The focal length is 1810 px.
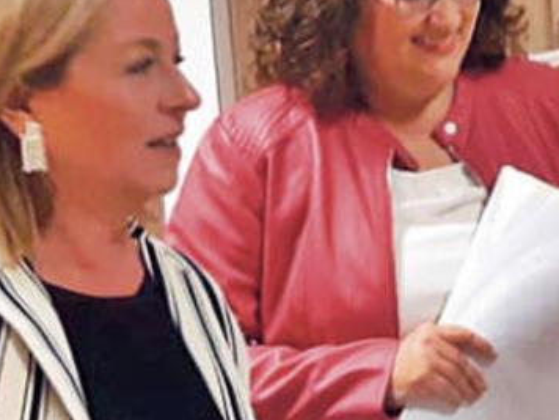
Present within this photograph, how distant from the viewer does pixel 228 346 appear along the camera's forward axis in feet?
5.29

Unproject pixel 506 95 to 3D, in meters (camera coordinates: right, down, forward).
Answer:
(0.27, -0.14, 2.12)

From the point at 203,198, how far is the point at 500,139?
1.15ft

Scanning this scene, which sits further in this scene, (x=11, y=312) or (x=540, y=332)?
(x=540, y=332)

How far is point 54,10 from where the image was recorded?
4.75 ft

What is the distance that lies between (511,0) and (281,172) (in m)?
0.37

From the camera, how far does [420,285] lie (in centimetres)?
203

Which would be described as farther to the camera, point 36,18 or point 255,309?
point 255,309

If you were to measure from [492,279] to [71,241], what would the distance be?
575 millimetres

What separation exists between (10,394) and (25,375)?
19 millimetres

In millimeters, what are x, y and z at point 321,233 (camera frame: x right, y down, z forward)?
(47, 26, 2025)

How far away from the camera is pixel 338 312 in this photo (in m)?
2.02

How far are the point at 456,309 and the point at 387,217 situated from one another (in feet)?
0.46

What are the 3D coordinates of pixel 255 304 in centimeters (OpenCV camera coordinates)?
(-3, 11, 207)

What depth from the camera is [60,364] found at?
143cm

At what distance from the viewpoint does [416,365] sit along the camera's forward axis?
193 centimetres

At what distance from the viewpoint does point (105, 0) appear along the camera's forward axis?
4.81 feet

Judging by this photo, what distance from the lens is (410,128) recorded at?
2.09m

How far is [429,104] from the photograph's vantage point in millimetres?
2091

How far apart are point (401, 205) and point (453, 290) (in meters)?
0.12
